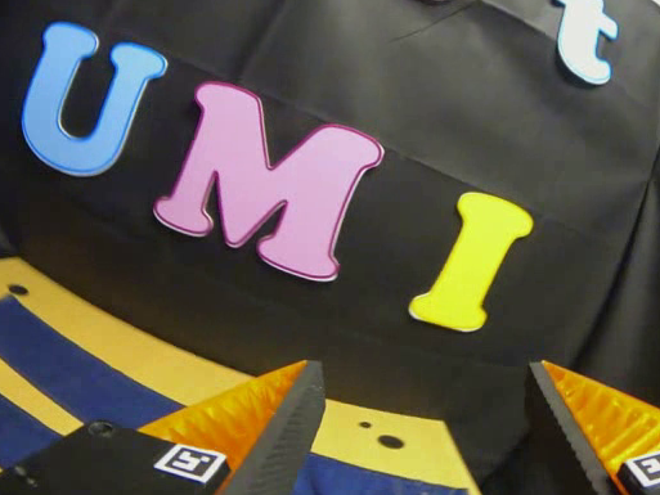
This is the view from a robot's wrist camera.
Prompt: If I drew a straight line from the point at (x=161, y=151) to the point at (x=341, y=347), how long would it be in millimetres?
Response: around 507 mm

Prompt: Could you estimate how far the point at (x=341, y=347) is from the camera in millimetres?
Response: around 742 mm

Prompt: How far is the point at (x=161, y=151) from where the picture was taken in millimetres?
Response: around 668 mm

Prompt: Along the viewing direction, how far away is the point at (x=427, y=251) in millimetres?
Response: around 693 mm

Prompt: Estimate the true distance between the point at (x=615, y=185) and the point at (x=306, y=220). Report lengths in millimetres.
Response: around 611 mm

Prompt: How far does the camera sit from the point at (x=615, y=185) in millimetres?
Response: around 670 mm

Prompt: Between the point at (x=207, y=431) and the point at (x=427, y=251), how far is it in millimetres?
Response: around 626 mm

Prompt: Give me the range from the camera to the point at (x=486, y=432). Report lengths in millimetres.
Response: around 812 mm

